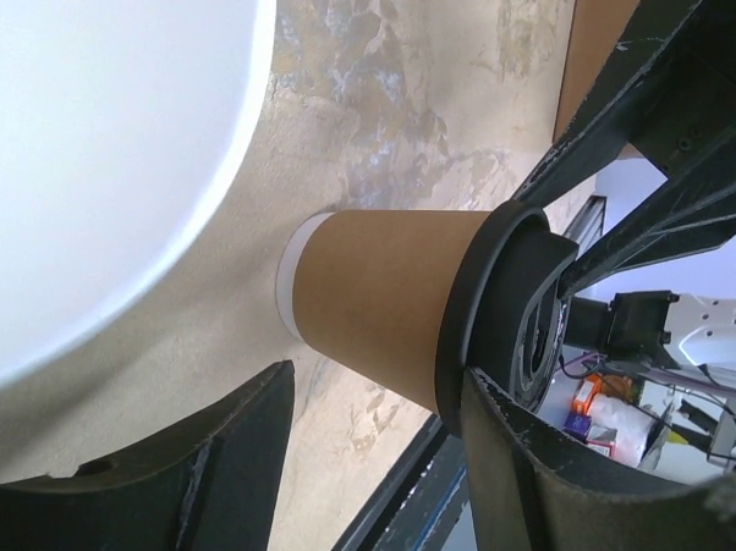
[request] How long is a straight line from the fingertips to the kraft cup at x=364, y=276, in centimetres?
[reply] 3.8 centimeters
